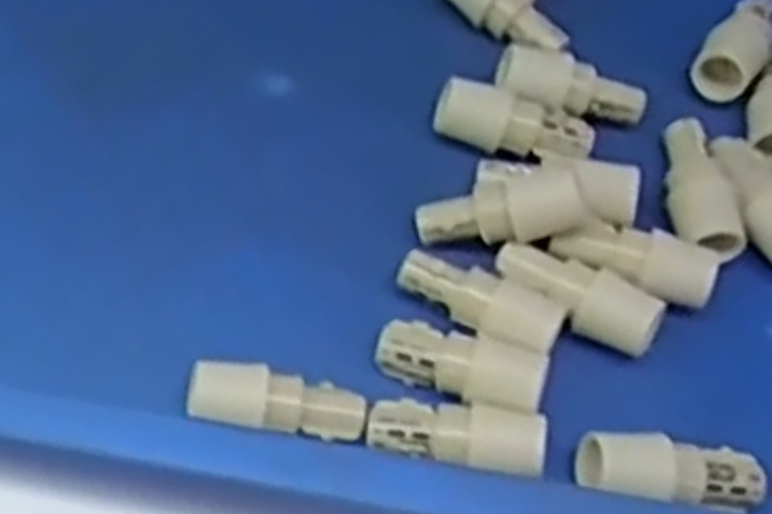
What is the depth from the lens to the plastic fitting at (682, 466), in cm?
37.0
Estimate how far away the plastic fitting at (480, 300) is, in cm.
40.4
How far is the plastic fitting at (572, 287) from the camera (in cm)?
40.6
